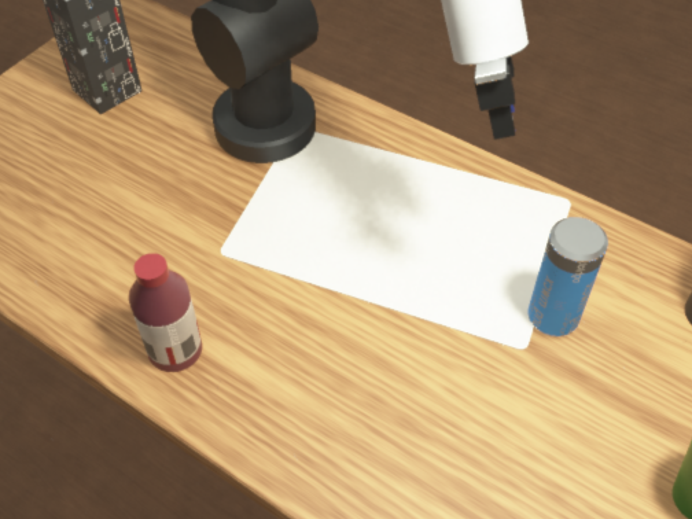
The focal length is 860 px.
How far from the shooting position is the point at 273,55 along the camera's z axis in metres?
0.932

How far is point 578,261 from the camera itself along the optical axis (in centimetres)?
78.4

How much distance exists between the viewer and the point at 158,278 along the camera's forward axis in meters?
0.765

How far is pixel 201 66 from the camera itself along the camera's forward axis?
3.797 feet

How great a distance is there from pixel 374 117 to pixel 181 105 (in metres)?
0.252

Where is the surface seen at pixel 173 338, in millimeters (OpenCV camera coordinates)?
(-165, 76, 819)

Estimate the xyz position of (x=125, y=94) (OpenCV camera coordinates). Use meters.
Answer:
(-0.288, -0.216, 1.108)

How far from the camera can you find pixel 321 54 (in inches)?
92.29

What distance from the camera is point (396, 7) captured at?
2.470 meters

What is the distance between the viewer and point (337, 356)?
876 mm

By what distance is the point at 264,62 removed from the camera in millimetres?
928

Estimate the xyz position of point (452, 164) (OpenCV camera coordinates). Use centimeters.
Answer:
(12.9, -11.6, 104.2)

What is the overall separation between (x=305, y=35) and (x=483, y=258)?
317 millimetres

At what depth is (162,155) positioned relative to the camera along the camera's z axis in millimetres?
1053
